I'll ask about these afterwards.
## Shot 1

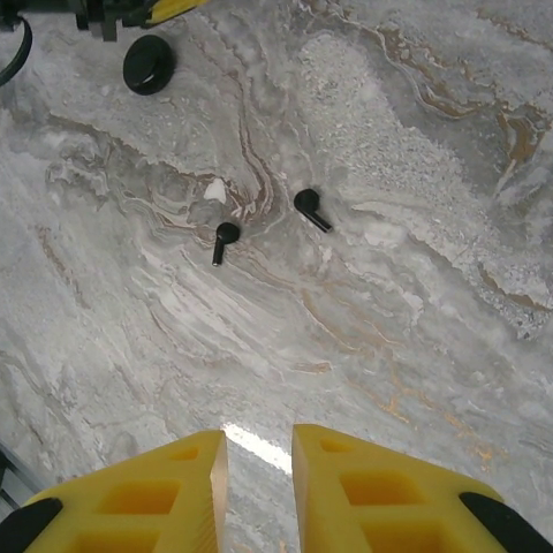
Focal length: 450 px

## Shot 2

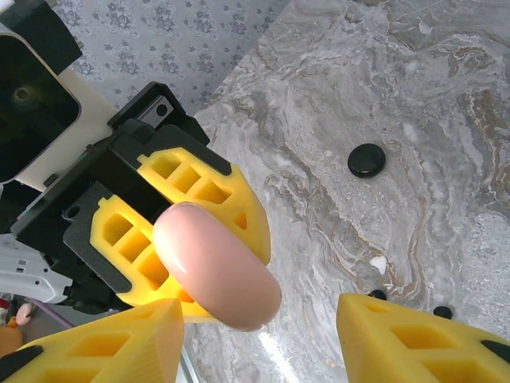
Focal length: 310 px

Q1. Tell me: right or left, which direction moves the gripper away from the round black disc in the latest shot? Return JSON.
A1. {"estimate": "left"}

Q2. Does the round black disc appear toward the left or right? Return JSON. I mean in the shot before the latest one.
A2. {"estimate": "left"}

